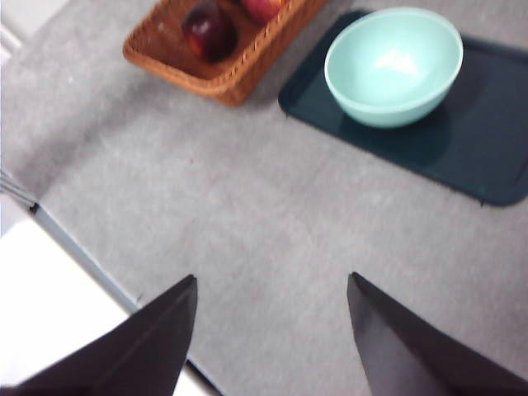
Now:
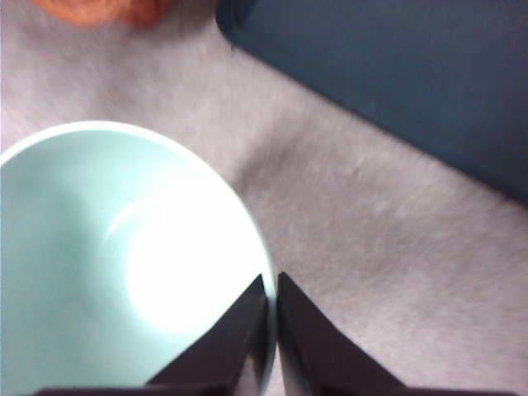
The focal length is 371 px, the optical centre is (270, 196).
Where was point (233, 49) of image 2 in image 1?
[287, 116]
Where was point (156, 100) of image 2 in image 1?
[238, 144]
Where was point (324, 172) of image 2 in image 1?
[341, 180]
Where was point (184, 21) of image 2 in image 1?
[258, 103]
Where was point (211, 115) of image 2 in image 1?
[272, 151]
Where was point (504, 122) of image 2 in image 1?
[448, 148]
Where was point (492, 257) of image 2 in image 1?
[445, 223]
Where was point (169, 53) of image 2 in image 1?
[248, 119]
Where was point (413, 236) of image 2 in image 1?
[396, 213]
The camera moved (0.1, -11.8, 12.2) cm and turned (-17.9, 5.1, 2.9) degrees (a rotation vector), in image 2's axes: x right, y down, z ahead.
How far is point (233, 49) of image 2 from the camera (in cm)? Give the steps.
Match in image 1: (287, 116)
Lens distortion: small
With the camera's turn undone = (287, 116) rotated by (17.9, -5.1, -2.9) degrees = (246, -19)
Parallax in y = -19 - 49 = -68 px
Pixels from centre = -19 - 196 = -215 px
Depth = (focal length · move down - pixels from centre · move ahead) / parallax = (371 · (-11.8) - (-215) · 12.2) / (-68) = (-4377.8 - (-2623)) / (-68) = -1754.8 / (-68) = 25.8 cm
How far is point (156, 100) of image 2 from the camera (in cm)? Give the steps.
Match in image 1: (238, 144)
Lens distortion: small
With the camera's turn undone = (238, 144) rotated by (17.9, -5.1, -2.9) degrees = (193, 17)
Parallax in y = 17 - 100 = -83 px
Pixels from centre = 17 - 196 = -179 px
Depth = (focal length · move down - pixels from centre · move ahead) / parallax = (371 · (-11.8) - (-179) · 12.2) / (-83) = (-4377.8 - (-2183.8)) / (-83) = -2194 / (-83) = 26.4 cm
